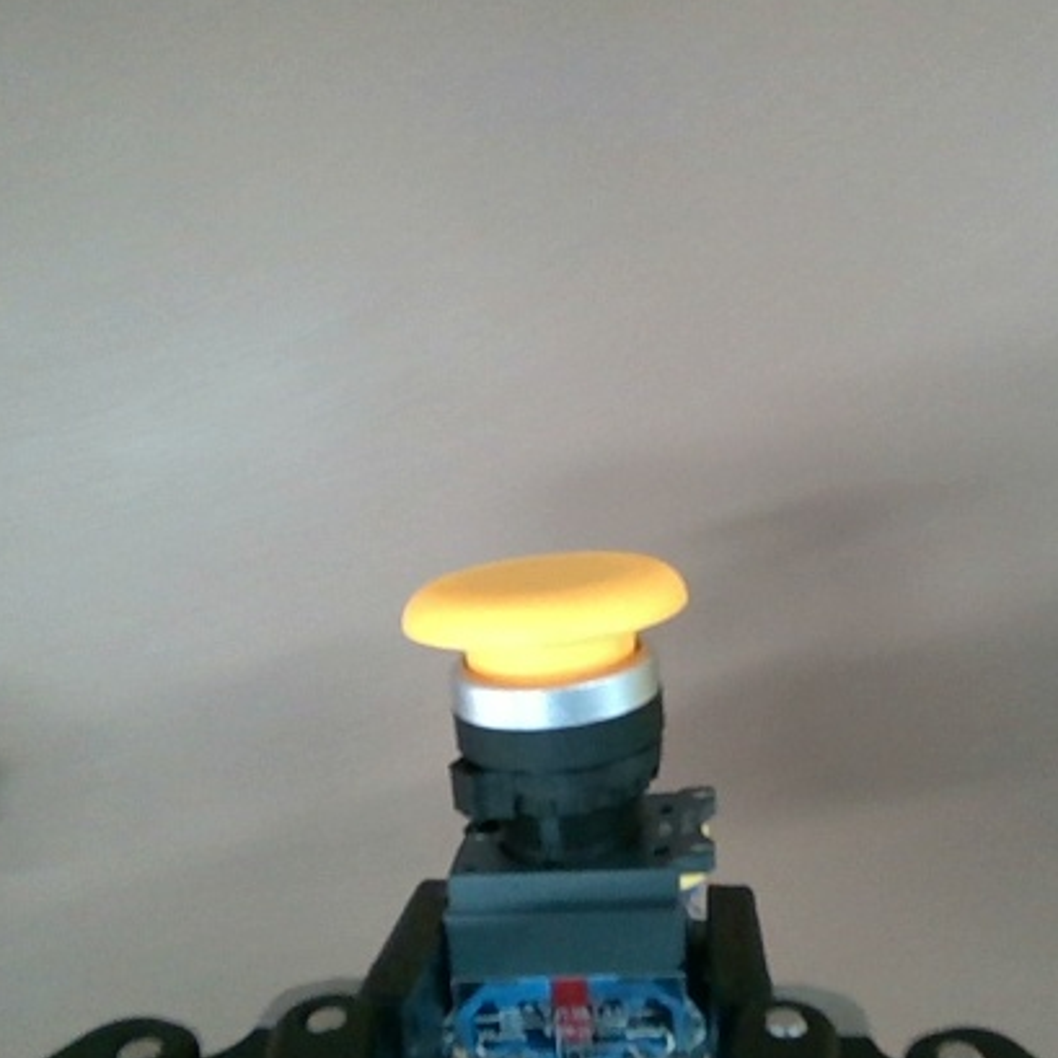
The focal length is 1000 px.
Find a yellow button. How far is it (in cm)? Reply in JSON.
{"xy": [541, 622], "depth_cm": 12.6}
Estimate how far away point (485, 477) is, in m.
0.25
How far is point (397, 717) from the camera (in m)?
0.26
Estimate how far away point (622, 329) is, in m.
0.25
